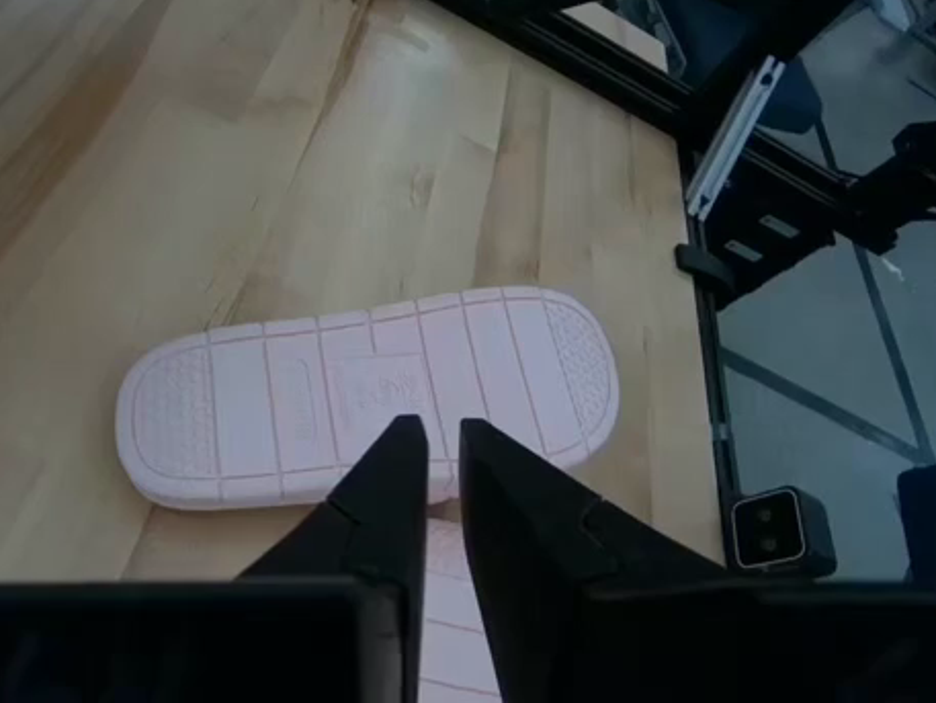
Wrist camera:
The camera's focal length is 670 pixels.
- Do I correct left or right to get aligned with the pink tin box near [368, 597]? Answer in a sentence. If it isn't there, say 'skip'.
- skip
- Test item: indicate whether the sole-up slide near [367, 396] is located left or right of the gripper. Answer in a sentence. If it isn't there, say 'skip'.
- For alignment with the sole-up slide near [367, 396], the direction of travel is left.
